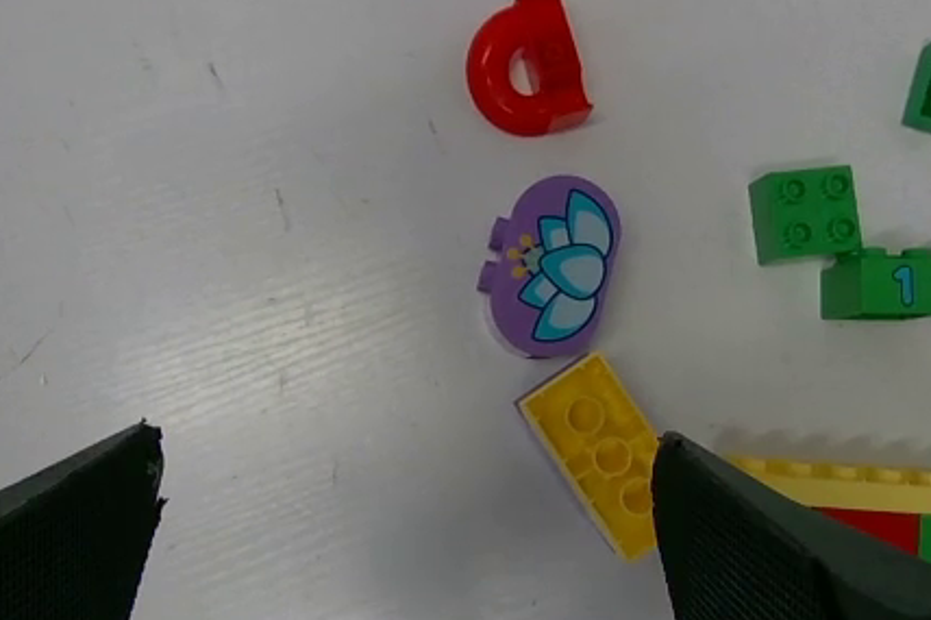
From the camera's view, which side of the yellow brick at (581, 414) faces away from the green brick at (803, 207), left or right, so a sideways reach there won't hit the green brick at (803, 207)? left
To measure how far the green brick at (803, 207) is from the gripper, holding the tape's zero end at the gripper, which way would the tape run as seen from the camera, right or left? right
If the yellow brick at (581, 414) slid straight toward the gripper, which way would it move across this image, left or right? left
